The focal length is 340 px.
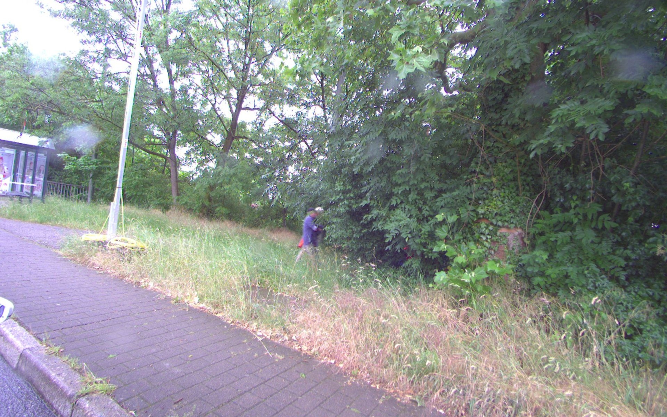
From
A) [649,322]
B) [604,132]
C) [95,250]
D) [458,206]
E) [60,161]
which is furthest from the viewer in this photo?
[60,161]

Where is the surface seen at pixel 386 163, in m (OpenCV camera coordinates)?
(0.68, -0.69, 4.55)

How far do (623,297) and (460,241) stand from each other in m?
1.57

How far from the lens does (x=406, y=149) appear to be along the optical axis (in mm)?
4327

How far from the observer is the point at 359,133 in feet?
16.0

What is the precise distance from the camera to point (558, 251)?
12.5 feet

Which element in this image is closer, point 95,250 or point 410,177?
point 410,177

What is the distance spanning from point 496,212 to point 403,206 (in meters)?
1.13

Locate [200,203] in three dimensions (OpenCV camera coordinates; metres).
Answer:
(-5.61, -0.58, 14.33)

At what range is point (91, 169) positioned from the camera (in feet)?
53.8

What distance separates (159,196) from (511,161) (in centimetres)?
1548

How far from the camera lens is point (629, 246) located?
11.7 ft

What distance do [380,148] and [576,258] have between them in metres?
2.49

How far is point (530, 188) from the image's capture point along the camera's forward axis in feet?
13.5

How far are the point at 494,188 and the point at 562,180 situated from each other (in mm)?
727

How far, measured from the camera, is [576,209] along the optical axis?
3702mm

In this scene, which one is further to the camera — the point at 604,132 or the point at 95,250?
the point at 95,250

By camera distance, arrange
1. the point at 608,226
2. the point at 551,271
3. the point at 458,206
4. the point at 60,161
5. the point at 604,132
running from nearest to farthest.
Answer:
the point at 604,132 → the point at 608,226 → the point at 551,271 → the point at 458,206 → the point at 60,161

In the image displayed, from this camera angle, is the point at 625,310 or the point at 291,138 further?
the point at 291,138

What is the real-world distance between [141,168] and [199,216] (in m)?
4.48

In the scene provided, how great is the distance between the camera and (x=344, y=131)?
495 cm

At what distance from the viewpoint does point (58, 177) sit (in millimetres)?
19669

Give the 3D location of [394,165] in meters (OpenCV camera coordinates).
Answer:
(0.79, -0.66, 4.53)
